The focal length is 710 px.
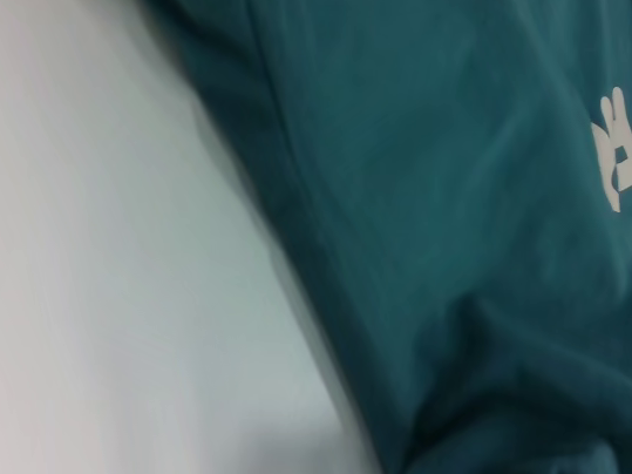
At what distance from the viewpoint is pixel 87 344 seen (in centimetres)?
16.3

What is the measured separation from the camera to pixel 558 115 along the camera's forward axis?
0.859 ft

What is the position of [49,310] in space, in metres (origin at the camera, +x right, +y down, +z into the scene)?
(-0.058, 0.016, 0.158)

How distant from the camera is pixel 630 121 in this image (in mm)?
350

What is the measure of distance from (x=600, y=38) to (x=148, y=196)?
9.59 inches

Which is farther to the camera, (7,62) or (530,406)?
(530,406)

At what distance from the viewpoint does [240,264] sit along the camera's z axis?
0.626ft

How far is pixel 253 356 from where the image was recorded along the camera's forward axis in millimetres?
192

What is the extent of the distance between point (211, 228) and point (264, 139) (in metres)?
0.030

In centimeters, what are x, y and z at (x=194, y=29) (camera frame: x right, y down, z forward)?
(-3.2, -5.4, 18.6)

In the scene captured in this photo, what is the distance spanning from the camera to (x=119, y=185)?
0.167 metres

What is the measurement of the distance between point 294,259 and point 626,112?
0.220 metres

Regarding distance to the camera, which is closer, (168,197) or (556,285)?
(168,197)

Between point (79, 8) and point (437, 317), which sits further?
point (437, 317)

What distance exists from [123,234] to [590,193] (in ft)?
0.573

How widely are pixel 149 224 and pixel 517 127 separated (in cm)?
14.5

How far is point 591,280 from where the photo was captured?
0.852ft

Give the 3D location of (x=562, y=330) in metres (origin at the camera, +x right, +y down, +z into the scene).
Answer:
(0.086, 0.033, 0.251)

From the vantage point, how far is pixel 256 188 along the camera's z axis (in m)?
0.200

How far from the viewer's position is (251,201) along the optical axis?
0.196 m

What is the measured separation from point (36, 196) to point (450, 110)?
5.61 inches
